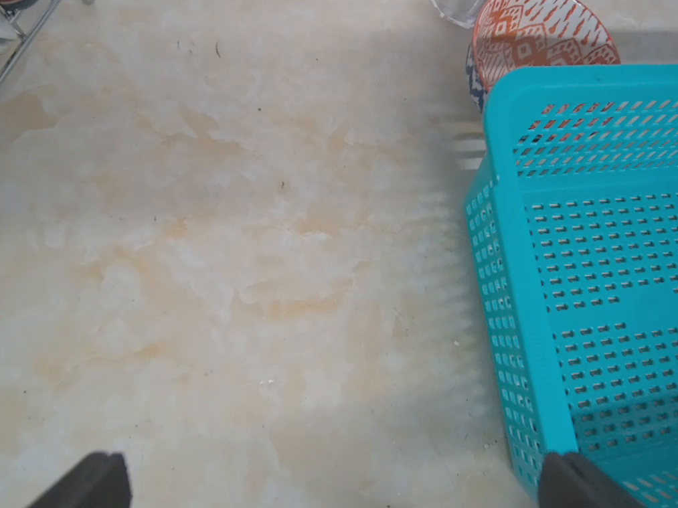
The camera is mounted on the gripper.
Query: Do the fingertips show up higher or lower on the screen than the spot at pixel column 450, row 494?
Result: higher
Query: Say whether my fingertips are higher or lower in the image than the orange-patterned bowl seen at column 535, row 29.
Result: lower
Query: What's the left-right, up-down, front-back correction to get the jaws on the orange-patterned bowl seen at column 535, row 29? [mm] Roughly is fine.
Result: 162 mm right, 46 mm up, 293 mm forward
